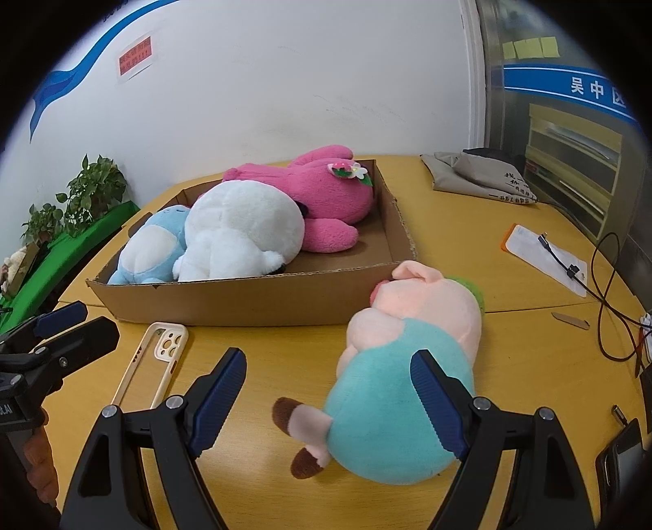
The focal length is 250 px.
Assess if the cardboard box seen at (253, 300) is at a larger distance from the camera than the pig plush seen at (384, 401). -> Yes.
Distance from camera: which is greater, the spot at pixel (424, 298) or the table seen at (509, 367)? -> The table seen at (509, 367).
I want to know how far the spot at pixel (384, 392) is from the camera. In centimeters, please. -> Roughly 11.7 cm.
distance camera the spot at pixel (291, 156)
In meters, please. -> Roughly 0.851 m.
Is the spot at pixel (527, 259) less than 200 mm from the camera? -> No.
